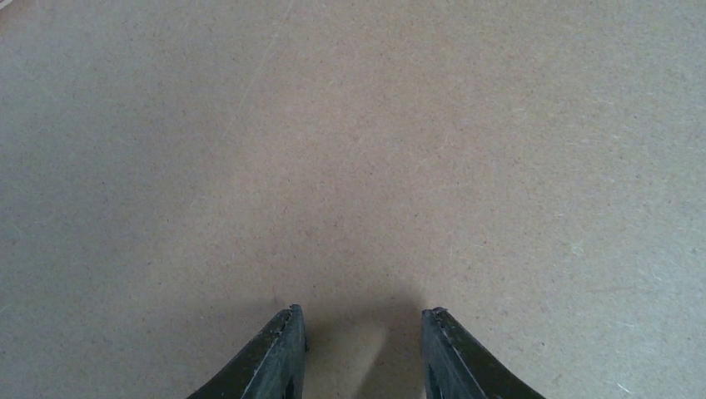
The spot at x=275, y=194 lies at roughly 11.8 centimeters from the camera.
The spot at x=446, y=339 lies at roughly 7.1 centimeters from the camera.
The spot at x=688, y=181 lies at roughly 11.4 centimeters from the camera.
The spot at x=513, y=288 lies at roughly 11.1 centimeters from the camera.
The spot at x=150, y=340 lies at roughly 11.2 centimeters from the camera.
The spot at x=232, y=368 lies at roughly 6.2 centimeters from the camera.
